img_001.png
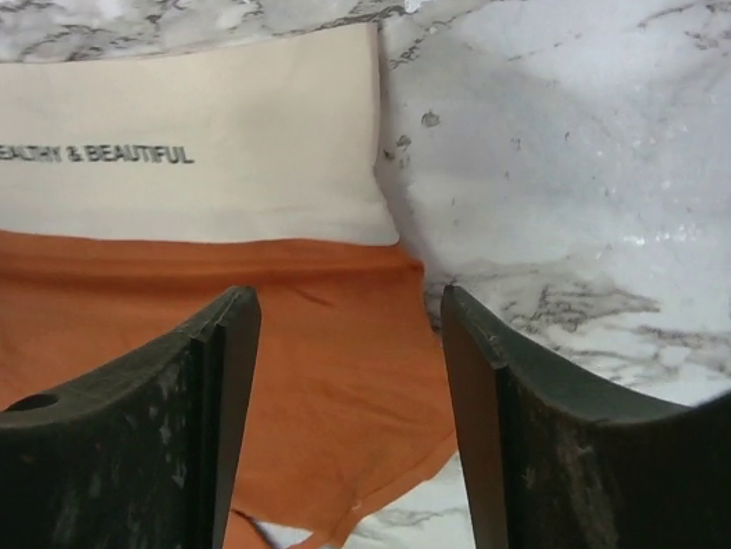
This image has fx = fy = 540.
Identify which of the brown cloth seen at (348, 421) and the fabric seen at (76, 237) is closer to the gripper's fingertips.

The brown cloth

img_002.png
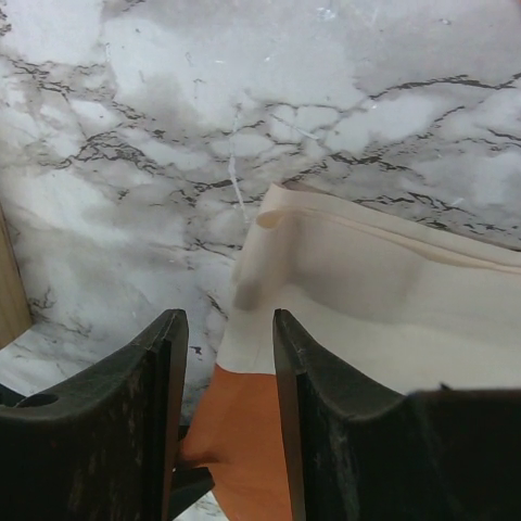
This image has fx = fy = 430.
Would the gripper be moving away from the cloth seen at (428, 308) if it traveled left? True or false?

True

